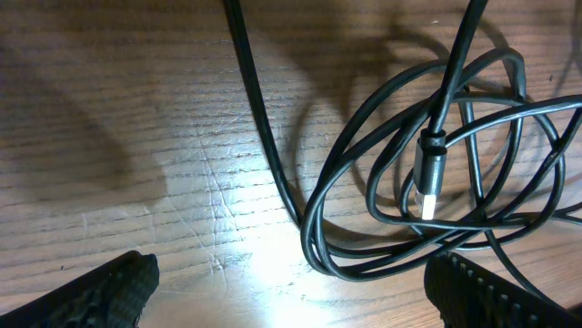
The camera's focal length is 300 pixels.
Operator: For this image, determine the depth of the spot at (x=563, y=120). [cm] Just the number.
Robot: 17.2
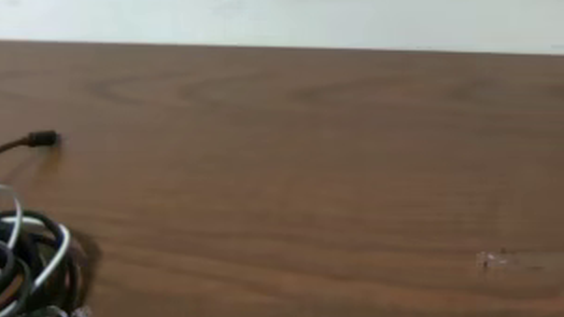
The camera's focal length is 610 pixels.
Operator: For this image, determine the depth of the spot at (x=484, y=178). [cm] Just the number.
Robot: 40.5
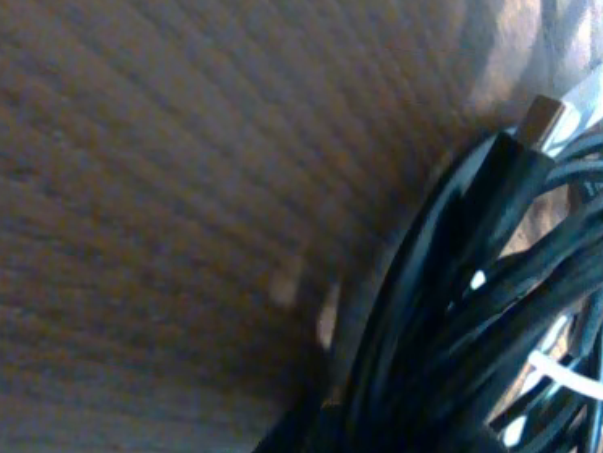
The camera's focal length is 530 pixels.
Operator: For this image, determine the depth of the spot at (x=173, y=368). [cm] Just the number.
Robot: 7.4
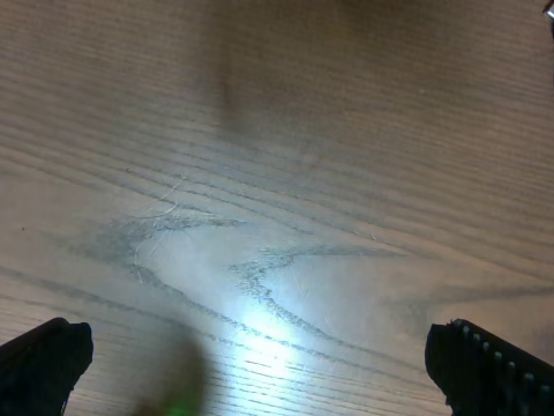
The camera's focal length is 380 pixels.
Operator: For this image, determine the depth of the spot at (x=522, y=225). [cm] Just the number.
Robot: 24.1
